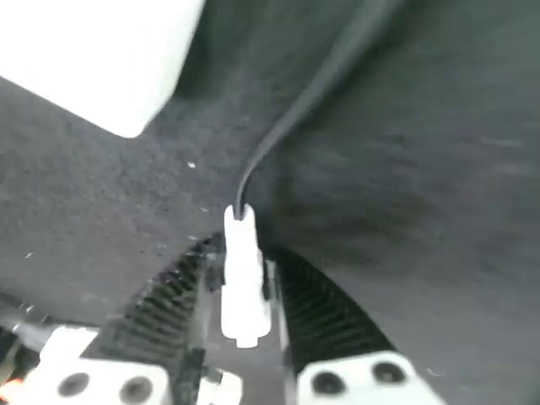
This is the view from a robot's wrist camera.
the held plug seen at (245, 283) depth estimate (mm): 115
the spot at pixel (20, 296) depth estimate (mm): 199
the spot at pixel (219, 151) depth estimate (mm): 105
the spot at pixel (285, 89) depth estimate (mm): 87
